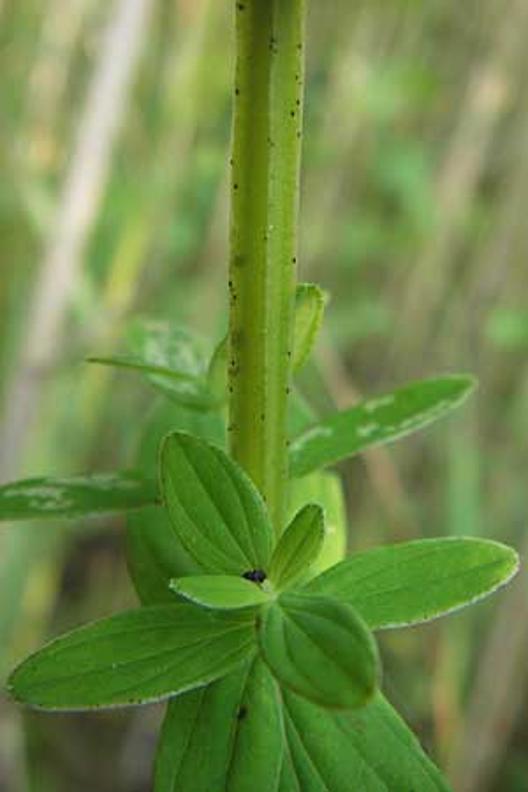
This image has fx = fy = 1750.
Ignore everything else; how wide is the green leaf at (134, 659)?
0.7 centimetres

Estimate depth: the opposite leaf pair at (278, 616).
12.1 centimetres

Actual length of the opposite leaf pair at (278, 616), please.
3.7 centimetres

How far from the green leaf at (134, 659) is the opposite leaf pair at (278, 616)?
1.1 centimetres

